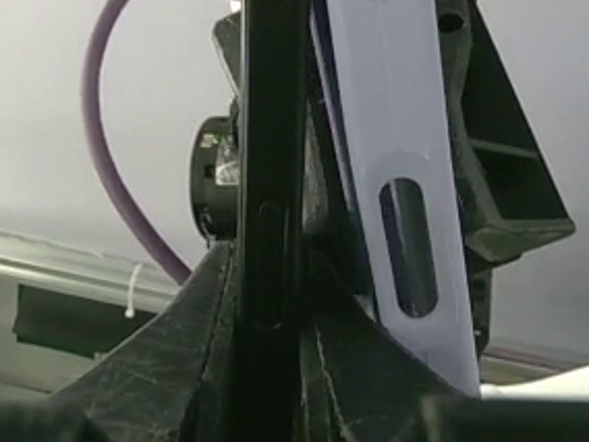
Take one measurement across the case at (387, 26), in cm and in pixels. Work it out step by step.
Physical size ≈ 1.3 cm
Edge pixels: (330, 33), (433, 22)
Size in the image = √((433 − 330)² + (33 − 22)²) = 104 px
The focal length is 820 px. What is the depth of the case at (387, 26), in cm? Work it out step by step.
Distance = focal length × physical size ÷ size in the image = 820 × 1.3 ÷ 104 = 10.2 cm
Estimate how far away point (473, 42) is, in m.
0.245
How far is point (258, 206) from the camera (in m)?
0.105
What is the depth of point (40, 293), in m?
0.923
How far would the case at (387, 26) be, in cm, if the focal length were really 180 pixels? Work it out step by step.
Distance = focal length × physical size ÷ size in the image = 180 × 1.3 ÷ 104 = 2.2 cm
